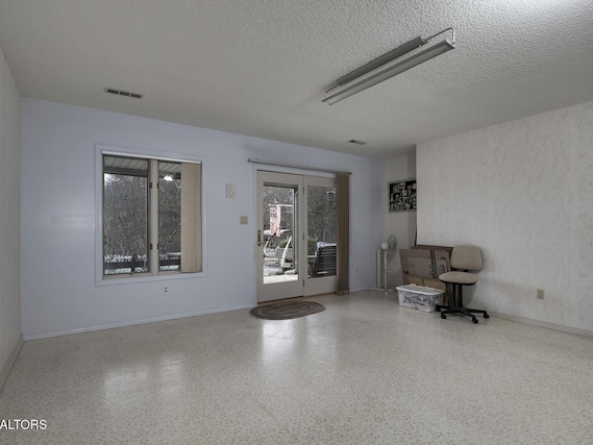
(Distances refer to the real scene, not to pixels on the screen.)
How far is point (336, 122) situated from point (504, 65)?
6.65ft

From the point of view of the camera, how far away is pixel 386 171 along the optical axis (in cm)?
703

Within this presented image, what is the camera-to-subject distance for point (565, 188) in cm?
413

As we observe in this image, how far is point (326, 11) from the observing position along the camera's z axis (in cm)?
225

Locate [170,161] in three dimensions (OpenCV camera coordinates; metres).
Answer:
(-1.73, -0.85, 4.56)

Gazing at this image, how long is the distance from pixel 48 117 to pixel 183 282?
8.29ft

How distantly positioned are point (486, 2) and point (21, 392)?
13.9 feet

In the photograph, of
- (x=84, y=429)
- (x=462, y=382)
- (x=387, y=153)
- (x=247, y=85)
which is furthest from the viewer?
(x=387, y=153)

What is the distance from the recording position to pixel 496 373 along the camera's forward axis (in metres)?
2.86

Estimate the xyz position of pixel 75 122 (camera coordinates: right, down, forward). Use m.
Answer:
(-2.60, -1.18, 3.87)

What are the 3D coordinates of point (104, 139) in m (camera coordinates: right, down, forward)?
(-2.35, -1.02, 4.04)

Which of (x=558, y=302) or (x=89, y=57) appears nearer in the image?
(x=89, y=57)

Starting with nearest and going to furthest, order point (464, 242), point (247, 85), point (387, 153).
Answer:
point (247, 85), point (464, 242), point (387, 153)

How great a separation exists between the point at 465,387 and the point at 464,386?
2cm

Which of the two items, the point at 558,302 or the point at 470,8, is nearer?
the point at 470,8

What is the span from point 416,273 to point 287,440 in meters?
4.09

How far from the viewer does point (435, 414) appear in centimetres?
221

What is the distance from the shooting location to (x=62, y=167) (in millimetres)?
3772

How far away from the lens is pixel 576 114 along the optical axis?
404cm

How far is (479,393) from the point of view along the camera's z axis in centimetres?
251

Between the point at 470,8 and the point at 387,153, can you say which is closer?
the point at 470,8

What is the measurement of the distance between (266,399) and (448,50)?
2.86m

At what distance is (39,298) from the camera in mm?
3618
